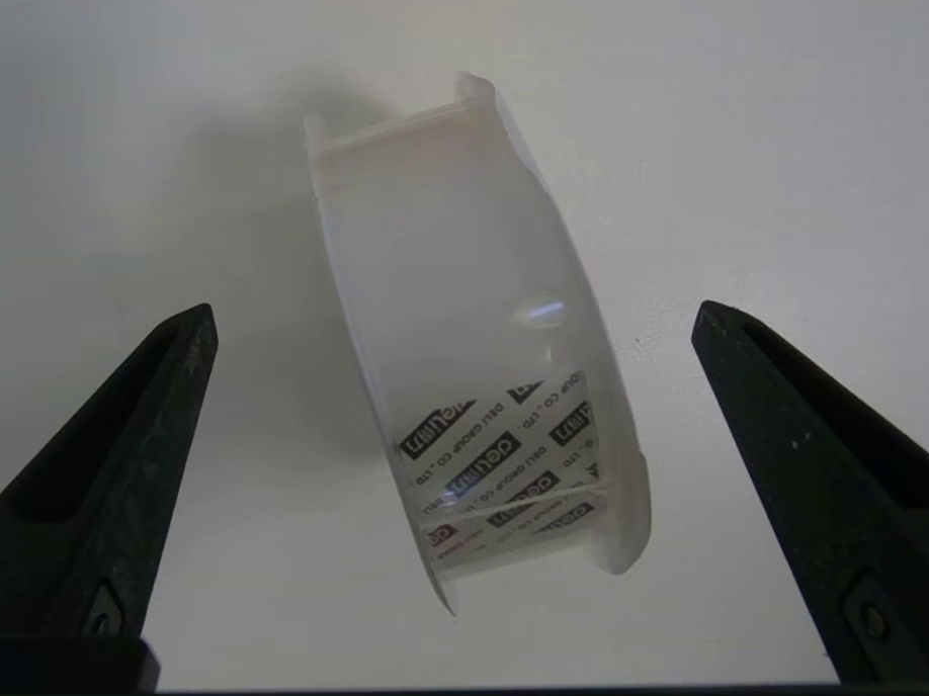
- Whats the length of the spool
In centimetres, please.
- 8.0 centimetres
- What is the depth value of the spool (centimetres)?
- 9.9 centimetres
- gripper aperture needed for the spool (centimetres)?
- 3.8 centimetres
